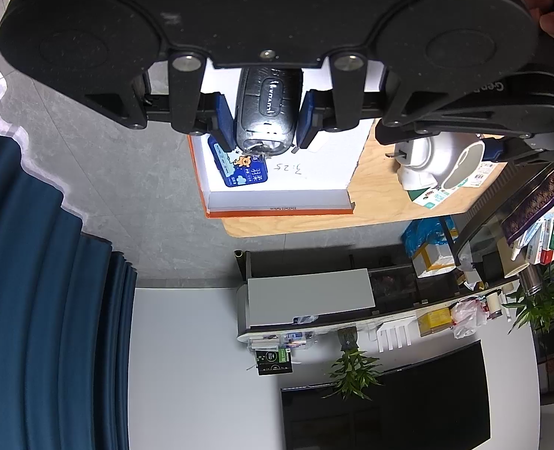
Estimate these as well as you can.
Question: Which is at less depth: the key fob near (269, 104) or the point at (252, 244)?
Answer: key fob near (269, 104)

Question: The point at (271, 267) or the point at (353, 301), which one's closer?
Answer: point at (353, 301)

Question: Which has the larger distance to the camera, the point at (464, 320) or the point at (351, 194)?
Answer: point at (464, 320)

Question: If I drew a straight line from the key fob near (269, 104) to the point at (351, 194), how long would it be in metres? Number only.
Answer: 0.38

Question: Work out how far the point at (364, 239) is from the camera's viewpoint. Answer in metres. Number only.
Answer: 1.46

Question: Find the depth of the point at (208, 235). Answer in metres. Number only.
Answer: 1.30

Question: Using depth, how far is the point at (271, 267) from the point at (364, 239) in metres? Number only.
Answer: 0.57

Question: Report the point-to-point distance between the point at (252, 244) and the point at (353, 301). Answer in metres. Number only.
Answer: 0.57

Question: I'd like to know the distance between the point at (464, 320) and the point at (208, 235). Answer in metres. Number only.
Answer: 1.54

